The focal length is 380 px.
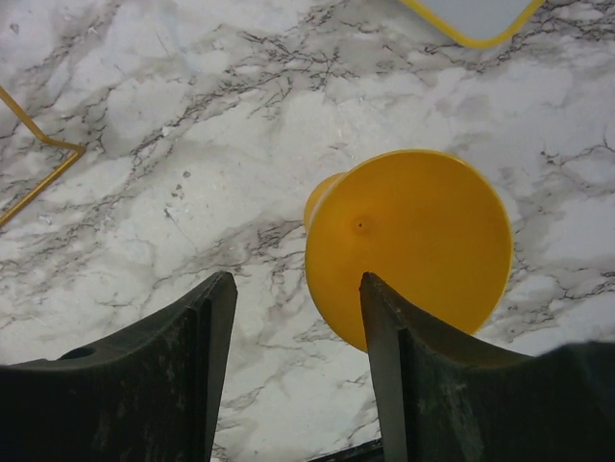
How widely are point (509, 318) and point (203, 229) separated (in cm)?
27.4

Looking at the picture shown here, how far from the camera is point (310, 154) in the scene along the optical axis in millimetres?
303

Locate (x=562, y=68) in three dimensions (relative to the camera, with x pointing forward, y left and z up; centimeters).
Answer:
(30.1, -20.4, 13.3)

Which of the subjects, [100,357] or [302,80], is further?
[302,80]

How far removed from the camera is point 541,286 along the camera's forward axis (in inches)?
12.76

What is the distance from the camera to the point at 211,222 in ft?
1.007

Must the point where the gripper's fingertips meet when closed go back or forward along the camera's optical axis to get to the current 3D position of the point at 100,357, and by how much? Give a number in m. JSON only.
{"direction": "back", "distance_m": 0.079}

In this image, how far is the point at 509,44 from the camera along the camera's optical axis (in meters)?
0.297

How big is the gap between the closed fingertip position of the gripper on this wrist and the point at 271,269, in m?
0.167

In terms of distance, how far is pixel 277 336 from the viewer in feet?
1.055

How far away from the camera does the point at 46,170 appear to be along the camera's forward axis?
11.69 inches

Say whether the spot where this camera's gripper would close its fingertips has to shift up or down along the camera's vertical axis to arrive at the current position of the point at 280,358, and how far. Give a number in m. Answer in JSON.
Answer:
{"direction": "down", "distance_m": 0.088}

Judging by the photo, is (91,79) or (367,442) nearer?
(91,79)

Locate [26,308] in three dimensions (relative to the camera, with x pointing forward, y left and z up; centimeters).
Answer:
(31.1, 23.7, -6.2)

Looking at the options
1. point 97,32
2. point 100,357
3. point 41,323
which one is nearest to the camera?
point 100,357

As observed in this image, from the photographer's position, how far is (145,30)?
286mm

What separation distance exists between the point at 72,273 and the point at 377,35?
0.312m

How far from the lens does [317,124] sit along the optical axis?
0.983 ft

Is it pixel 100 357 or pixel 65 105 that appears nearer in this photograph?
pixel 100 357

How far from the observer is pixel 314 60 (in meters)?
0.293

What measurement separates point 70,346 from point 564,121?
0.454 metres

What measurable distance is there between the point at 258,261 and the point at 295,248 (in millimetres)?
33

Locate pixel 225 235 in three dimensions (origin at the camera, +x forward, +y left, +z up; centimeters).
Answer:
(30.9, 7.0, -0.1)

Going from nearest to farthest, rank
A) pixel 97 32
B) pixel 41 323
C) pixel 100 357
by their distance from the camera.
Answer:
pixel 100 357 < pixel 97 32 < pixel 41 323

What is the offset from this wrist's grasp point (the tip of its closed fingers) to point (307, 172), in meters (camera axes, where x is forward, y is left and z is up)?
(0.155, -0.004, 0.069)

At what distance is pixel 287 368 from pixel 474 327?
0.206 metres

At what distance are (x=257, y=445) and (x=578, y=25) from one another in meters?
0.442
